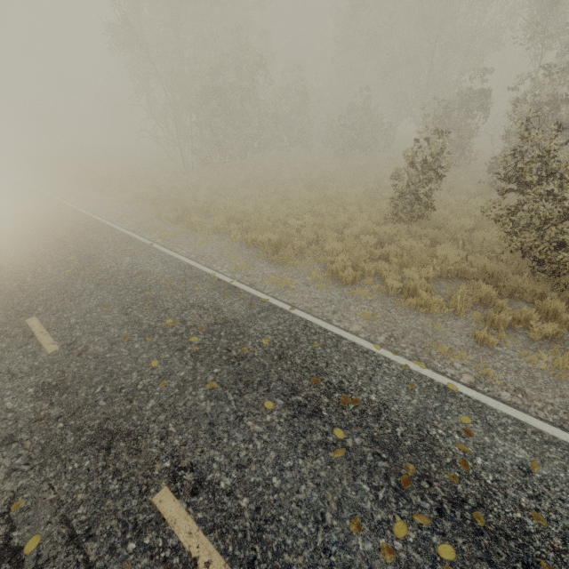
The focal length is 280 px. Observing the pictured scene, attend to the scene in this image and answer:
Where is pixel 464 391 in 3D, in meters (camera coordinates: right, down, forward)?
(2.69, 1.60, 4.26)

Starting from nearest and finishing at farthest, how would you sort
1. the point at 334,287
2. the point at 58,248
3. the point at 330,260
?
the point at 334,287
the point at 330,260
the point at 58,248

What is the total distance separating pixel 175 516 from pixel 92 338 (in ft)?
12.1

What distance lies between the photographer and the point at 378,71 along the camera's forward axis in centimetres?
2366

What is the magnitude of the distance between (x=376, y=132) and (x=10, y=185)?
2546 centimetres

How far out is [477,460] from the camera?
3391 millimetres

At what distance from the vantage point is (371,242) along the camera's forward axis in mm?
8516

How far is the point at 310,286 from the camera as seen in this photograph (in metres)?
7.11

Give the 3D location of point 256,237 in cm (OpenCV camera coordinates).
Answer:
(-85, -142, 868)

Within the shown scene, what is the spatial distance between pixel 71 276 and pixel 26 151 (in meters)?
32.1

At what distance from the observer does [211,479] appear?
3.23 m

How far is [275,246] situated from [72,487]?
22.0ft

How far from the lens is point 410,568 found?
2582mm

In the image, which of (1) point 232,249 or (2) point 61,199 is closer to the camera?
(1) point 232,249

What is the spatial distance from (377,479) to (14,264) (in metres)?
10.2

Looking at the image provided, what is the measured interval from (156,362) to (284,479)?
110 inches

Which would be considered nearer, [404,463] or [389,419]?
[404,463]

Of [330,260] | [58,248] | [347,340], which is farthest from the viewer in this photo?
[58,248]

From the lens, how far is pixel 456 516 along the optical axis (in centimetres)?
291

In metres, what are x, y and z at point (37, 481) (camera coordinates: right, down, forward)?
(-2.84, 2.27, 3.27)

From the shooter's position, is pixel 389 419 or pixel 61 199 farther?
pixel 61 199

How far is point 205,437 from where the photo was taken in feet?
12.0

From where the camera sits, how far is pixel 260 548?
272cm
